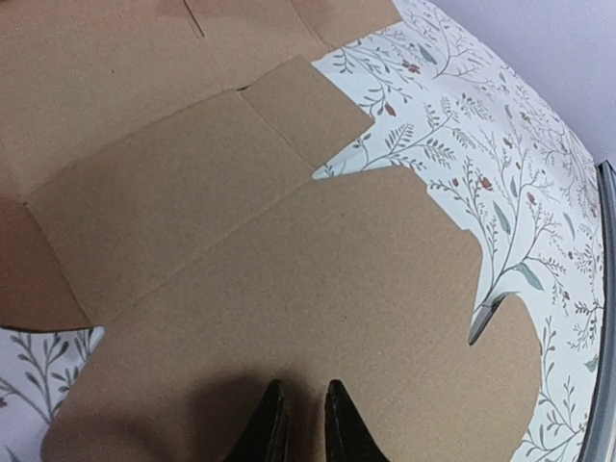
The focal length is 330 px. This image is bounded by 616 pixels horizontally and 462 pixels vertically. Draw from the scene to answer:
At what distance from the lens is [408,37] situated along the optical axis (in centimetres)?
27.6

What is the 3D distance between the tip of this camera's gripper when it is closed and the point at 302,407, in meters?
0.009

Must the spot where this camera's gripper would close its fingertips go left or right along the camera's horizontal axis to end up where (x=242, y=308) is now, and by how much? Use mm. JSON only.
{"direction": "left", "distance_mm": 22}

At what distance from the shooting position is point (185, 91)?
14.0 cm

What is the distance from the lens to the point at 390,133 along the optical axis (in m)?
0.182

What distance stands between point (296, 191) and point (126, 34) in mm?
111

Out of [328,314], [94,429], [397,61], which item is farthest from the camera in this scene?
[397,61]

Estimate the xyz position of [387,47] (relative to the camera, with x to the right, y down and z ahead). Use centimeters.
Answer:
(6.9, -15.0, 24.3)

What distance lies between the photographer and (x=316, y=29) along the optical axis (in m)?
0.197

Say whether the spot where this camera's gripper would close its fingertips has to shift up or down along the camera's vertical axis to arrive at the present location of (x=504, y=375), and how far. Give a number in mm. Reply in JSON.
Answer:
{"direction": "down", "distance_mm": 20}

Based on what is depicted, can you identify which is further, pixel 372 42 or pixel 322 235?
pixel 372 42

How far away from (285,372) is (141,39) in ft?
0.509

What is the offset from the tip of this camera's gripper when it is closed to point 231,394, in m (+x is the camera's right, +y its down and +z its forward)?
(-0.024, 0.001, 0.000)

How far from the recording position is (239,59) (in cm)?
15.9

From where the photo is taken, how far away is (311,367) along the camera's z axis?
105mm

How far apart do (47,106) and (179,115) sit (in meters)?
0.061

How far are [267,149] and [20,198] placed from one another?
0.108 m

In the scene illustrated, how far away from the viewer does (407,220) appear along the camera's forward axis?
0.149 meters

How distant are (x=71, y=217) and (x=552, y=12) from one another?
23.29 inches

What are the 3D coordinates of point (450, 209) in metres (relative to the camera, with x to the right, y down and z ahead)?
(0.080, -0.009, 0.168)

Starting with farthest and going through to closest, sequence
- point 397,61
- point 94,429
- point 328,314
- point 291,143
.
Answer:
point 397,61 → point 291,143 → point 328,314 → point 94,429

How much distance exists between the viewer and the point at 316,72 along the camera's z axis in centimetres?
18.2

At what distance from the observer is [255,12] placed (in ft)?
0.539

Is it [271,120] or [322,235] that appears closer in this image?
[322,235]

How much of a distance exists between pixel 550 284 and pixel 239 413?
20.1 cm

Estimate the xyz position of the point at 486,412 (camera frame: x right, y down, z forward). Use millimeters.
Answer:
(81, 84, 116)

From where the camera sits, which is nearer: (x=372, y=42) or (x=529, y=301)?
(x=529, y=301)
